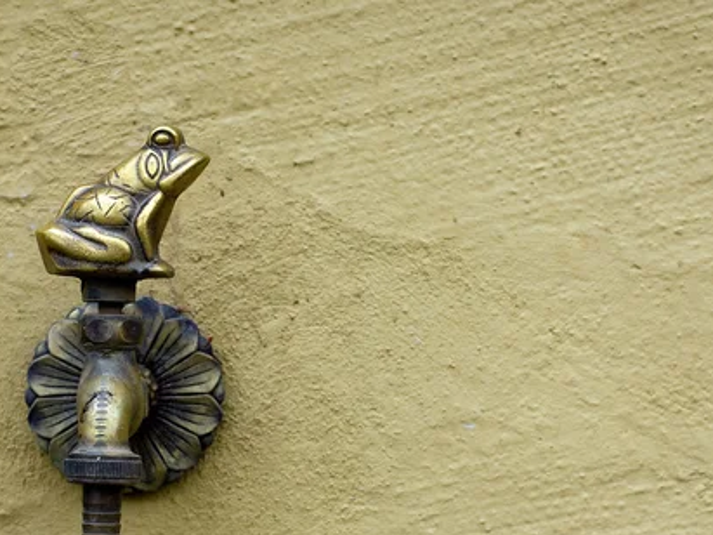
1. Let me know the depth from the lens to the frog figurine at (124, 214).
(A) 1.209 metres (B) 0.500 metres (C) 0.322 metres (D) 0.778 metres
D
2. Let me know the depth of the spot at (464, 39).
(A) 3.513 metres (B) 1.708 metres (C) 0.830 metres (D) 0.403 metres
C
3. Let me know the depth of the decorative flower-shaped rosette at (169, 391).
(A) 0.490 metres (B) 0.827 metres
B
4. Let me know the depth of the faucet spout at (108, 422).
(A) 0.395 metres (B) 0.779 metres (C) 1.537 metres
B
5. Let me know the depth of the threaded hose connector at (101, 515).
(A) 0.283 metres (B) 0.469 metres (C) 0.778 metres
C
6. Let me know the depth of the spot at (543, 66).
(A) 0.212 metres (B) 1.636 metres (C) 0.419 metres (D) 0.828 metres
D
